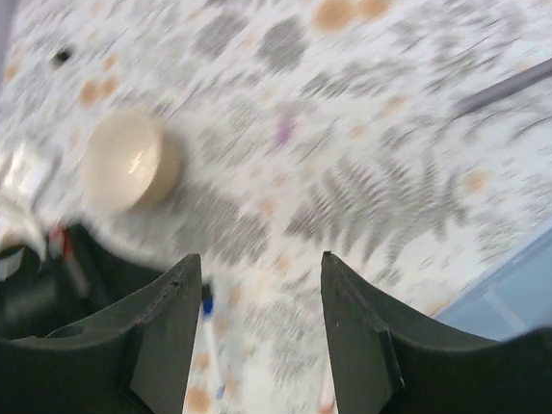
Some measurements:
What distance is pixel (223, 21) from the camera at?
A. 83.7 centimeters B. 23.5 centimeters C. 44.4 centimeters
C
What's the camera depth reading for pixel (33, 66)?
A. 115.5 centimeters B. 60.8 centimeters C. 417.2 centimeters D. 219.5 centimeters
B
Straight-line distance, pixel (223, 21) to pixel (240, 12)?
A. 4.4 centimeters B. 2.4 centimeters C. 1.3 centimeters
B
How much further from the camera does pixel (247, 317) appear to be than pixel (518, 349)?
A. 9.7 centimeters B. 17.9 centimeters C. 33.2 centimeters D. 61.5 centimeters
C
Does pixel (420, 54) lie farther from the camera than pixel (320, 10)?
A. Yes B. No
B
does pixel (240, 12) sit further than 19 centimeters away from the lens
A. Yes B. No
A
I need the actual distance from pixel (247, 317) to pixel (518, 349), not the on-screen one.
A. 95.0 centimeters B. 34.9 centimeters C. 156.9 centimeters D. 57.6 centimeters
B
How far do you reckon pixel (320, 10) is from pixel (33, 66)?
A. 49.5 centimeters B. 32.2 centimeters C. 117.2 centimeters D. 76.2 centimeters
A
